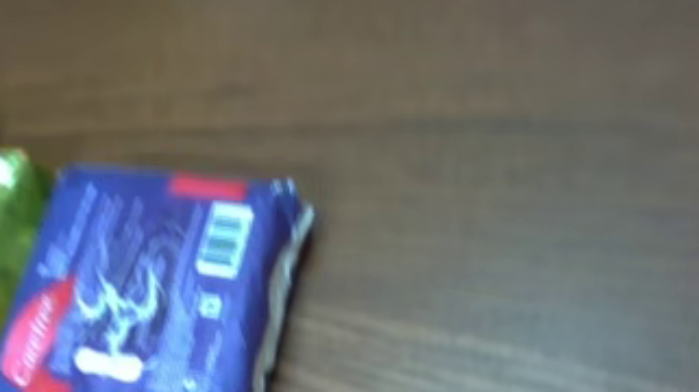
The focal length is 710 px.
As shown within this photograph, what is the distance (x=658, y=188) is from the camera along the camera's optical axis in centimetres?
34.6

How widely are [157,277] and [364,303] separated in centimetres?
10.2

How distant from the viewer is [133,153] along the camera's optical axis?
0.405m

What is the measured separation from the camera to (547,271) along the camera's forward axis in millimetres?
337

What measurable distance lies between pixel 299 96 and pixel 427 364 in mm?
167

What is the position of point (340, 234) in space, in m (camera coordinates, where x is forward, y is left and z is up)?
(0.362, 0.005, -0.020)

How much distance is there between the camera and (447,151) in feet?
1.223

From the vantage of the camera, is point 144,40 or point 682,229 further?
point 144,40

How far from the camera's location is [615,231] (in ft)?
1.116

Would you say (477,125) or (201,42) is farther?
(201,42)

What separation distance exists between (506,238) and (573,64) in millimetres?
102

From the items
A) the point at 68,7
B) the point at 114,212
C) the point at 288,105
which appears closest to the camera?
the point at 114,212

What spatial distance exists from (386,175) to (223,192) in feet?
0.304

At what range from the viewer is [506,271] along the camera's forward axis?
0.340m

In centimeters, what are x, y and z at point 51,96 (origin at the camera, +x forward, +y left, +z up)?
(43.6, 19.0, 6.4)

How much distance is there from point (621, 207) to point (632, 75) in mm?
73

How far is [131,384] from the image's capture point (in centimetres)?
28.3

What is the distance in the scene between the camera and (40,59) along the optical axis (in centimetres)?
45.2

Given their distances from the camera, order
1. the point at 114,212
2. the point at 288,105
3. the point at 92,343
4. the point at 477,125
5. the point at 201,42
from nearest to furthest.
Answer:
the point at 92,343 → the point at 114,212 → the point at 477,125 → the point at 288,105 → the point at 201,42

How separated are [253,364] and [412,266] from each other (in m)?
0.096

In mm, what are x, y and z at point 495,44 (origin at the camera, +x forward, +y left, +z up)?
(396, -76, 79)

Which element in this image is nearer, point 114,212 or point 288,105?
point 114,212

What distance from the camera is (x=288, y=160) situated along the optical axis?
0.386 m
